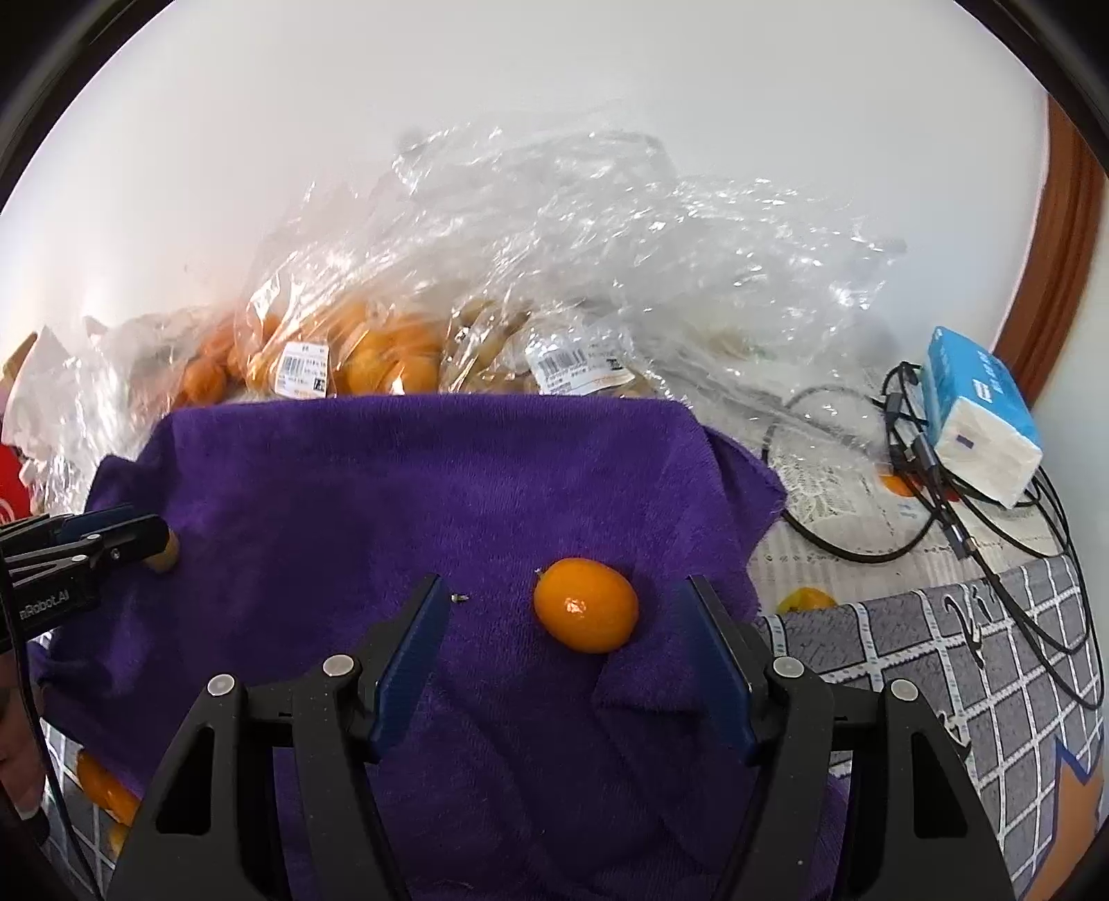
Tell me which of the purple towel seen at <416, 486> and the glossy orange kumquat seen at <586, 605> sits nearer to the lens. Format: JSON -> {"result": "glossy orange kumquat"}
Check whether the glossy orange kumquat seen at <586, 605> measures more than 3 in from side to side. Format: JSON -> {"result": false}
